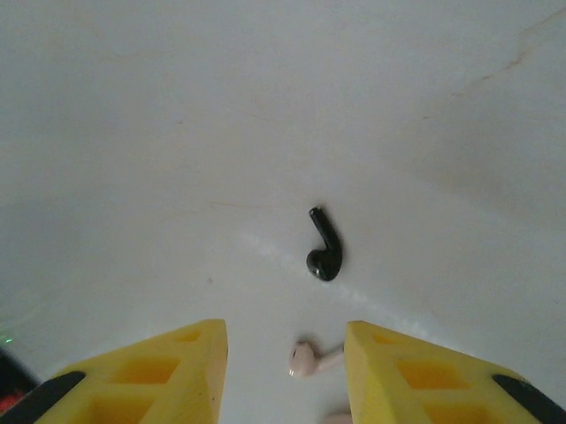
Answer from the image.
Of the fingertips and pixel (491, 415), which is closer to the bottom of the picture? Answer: pixel (491, 415)
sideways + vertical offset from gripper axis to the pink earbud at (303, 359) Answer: right: 0.009 m, down: 0.068 m
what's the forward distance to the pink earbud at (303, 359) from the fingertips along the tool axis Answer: 0.049 m
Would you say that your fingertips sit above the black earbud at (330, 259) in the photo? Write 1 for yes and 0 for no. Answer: 0
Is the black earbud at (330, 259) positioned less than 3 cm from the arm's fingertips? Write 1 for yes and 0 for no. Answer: 0
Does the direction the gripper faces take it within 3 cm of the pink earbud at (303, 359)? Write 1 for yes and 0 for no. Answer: 0
